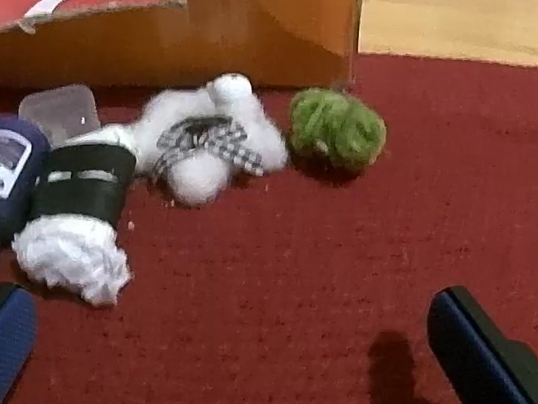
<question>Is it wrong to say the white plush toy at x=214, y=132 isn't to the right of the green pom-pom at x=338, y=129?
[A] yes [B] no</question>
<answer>B</answer>
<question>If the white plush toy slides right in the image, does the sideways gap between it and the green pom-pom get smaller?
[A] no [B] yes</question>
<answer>B</answer>
